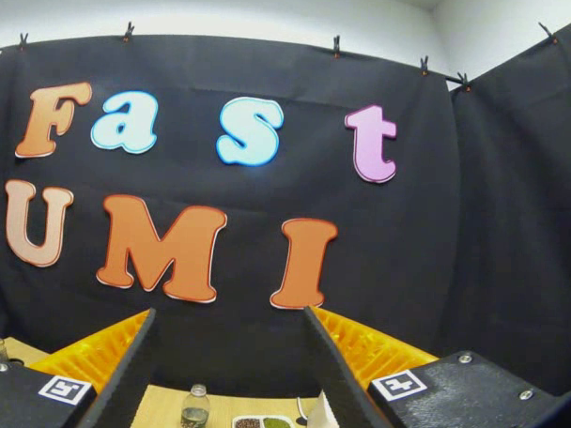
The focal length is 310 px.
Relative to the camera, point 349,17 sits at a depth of 117 cm.
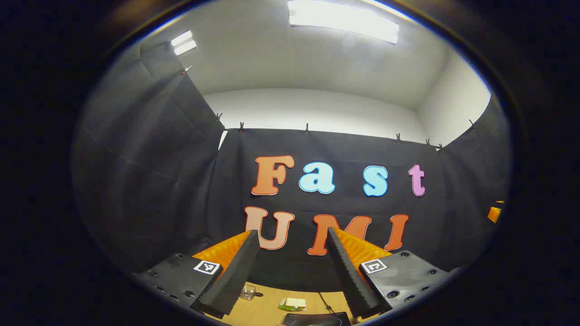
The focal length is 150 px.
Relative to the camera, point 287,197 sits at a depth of 72 cm.
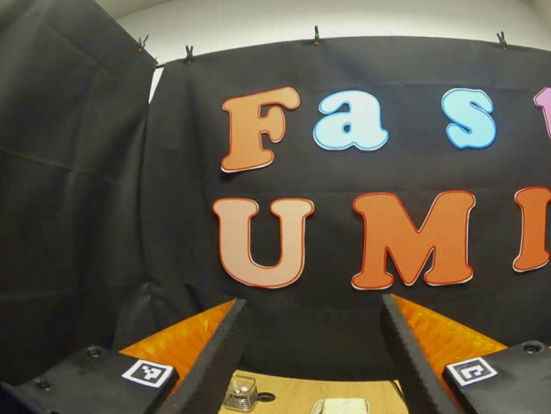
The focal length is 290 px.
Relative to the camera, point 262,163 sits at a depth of 70 cm.
